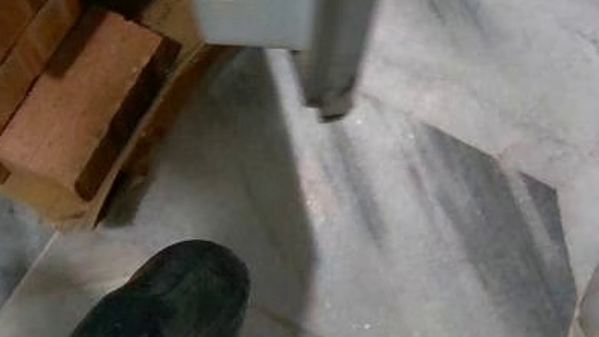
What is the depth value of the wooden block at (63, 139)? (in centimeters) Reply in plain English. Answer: Along the camera's viewing axis, the wooden block at (63, 139) is 64.4 cm out.
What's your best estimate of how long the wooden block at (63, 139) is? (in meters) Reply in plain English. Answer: Measured along its longest side, the wooden block at (63, 139) is about 0.203 m.
